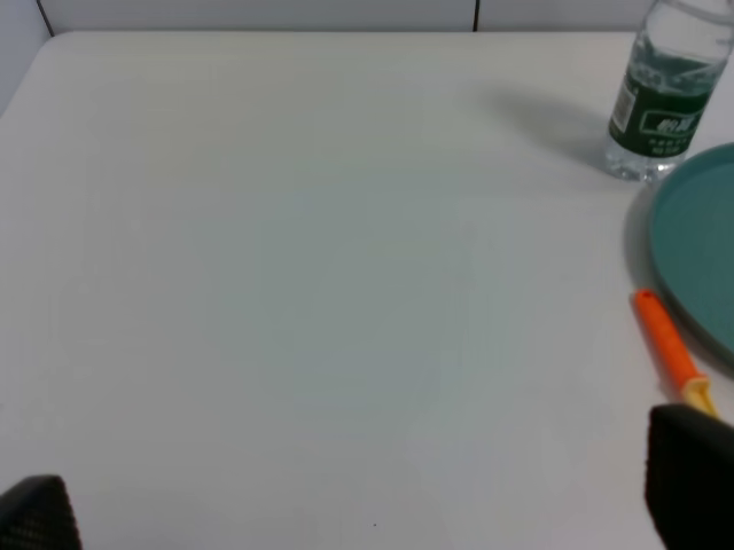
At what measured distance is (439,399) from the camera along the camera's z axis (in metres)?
0.395

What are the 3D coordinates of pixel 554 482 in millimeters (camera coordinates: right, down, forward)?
(93, 106, 362)

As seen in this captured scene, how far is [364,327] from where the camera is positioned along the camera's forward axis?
1.415 ft

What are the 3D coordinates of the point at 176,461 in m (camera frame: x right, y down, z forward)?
(-0.105, 0.097, 0.373)

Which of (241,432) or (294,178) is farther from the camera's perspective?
(294,178)

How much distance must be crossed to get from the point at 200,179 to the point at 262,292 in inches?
4.95

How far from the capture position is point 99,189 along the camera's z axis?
517mm

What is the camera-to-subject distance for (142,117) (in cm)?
57.4

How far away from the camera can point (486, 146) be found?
551 mm

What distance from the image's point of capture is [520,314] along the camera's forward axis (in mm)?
436

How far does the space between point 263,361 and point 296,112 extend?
0.821 feet

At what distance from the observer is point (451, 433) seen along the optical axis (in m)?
0.381

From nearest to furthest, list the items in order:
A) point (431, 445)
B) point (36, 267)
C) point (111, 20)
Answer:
1. point (431, 445)
2. point (36, 267)
3. point (111, 20)

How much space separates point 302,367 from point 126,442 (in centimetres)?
10.3

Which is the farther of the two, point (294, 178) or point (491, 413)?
point (294, 178)

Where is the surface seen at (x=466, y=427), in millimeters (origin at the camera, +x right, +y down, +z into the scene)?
(51, 82, 383)

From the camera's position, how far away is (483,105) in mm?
586

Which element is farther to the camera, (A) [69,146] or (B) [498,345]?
(A) [69,146]

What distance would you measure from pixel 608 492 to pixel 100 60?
1.789 ft

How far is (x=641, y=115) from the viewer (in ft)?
1.589

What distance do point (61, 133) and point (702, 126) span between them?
511 mm

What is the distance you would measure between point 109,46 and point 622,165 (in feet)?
1.512

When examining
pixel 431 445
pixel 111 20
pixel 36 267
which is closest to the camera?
pixel 431 445
